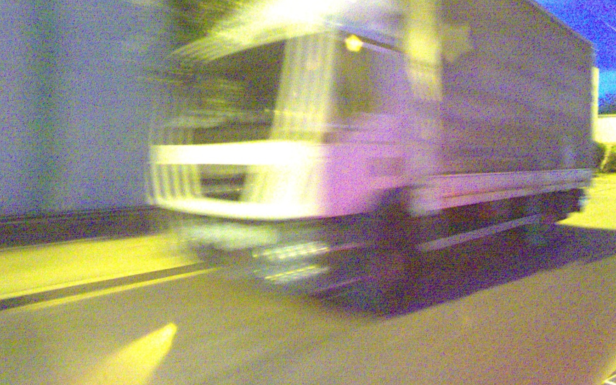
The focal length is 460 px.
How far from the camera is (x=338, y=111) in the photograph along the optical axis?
3980 millimetres

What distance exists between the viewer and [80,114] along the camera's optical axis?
8.61 m

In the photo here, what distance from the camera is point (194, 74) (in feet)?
16.4

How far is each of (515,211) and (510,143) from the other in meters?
2.15

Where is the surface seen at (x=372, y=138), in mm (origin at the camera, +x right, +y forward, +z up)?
(599, 4406, 495)

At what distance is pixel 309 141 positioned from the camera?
3848mm

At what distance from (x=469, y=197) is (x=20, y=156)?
24.7 ft

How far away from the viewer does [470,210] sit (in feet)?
23.5

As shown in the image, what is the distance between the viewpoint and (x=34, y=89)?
7.91 meters

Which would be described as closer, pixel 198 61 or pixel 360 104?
pixel 360 104

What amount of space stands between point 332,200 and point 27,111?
6.80 meters

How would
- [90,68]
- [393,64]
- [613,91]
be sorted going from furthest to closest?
[613,91]
[90,68]
[393,64]

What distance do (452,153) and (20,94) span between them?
742 cm

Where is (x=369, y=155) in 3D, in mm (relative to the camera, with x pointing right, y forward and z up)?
(571, 4401, 344)

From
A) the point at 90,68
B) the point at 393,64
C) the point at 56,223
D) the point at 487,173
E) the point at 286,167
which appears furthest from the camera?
the point at 90,68

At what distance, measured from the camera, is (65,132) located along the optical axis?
8.41m

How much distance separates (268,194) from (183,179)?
1.39 metres

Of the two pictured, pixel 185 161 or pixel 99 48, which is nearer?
pixel 185 161

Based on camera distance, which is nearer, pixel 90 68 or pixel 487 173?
pixel 487 173

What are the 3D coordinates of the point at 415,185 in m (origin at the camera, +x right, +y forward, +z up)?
(1.14, 5.11, 0.08)

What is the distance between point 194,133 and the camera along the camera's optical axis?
4.77 meters

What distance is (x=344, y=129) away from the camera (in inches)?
159

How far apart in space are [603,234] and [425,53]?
698cm
